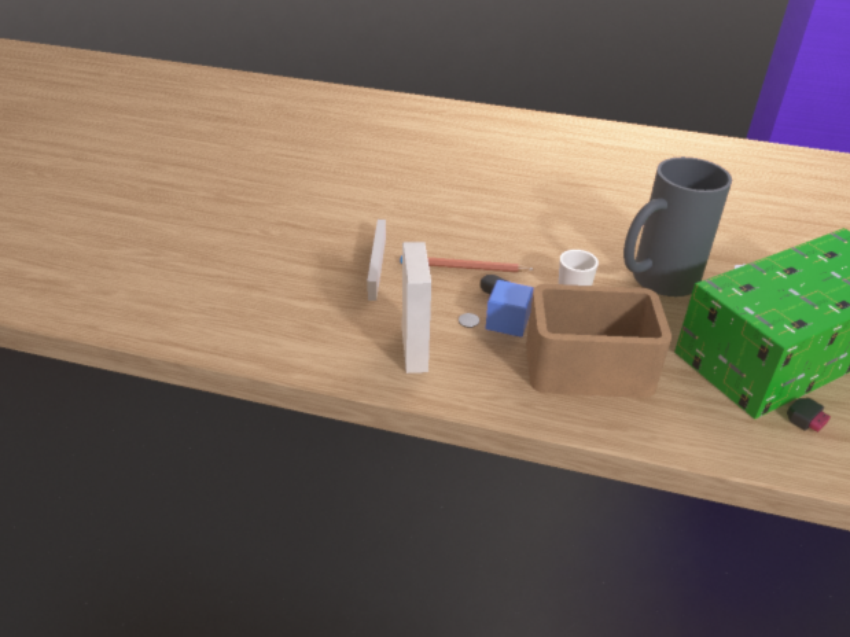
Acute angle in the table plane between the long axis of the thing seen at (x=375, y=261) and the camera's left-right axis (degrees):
88
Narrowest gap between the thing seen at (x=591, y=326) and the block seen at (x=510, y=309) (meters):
0.005
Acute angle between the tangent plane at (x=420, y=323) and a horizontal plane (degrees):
90
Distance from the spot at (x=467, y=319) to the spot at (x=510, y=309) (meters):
0.048
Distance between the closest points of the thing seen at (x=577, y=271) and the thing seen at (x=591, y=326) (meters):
0.048
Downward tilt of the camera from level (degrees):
39
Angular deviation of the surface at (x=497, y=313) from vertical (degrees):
0
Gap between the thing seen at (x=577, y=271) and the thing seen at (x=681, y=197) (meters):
0.023
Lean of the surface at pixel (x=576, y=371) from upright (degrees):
0
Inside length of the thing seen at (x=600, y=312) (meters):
0.090
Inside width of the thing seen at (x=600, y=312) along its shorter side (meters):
0.057
